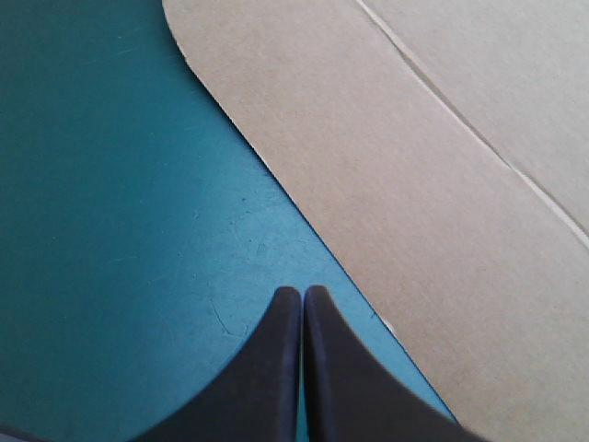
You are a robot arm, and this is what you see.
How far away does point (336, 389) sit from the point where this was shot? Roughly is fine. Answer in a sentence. It's about 7 cm away.
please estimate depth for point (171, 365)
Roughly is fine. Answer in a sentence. The camera is 22 cm from point (171, 365).
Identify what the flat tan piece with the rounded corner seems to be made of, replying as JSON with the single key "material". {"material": "cardboard"}
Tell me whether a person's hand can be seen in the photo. No, there is no person's hand in the photo.
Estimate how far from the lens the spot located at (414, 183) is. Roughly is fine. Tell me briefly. Around 26 cm.
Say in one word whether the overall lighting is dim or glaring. Dim
